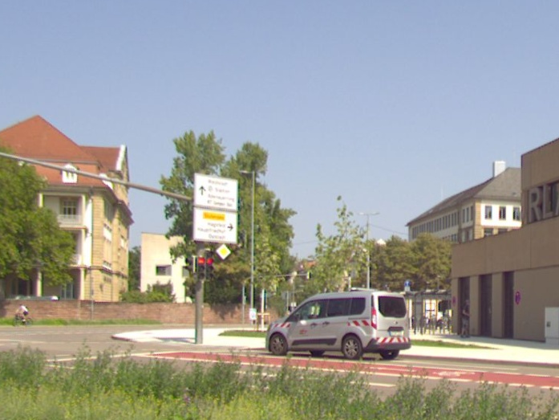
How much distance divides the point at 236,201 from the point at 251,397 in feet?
73.5

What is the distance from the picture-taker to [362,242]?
109 ft

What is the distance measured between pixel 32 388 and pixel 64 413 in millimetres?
1677

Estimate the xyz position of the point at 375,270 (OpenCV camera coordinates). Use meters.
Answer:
(4.01, 2.39, 32.79)

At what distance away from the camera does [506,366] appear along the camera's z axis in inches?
778

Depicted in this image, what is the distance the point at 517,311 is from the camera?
31.9m

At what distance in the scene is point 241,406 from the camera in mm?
8544

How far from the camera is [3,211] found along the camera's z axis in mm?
85434

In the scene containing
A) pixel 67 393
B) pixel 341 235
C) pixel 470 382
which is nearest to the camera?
pixel 67 393

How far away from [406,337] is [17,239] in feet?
229

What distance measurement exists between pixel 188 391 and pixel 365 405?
2.04 metres

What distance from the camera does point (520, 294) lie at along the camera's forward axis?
31.6m

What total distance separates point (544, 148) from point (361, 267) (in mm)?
8797

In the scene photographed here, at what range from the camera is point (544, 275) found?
2950cm

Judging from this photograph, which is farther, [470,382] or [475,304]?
[475,304]

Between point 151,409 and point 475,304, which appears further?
point 475,304

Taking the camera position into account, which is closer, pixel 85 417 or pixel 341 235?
pixel 85 417

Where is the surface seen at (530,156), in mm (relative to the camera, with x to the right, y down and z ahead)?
(10130, -2160, 31467)

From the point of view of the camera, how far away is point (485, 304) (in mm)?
36631

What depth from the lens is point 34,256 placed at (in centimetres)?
8453

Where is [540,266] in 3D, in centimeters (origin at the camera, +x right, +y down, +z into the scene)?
(1013, 207, 2998)

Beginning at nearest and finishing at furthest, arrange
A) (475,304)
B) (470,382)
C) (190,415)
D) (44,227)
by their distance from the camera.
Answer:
(190,415)
(470,382)
(475,304)
(44,227)

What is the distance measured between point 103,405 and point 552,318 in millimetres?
21861
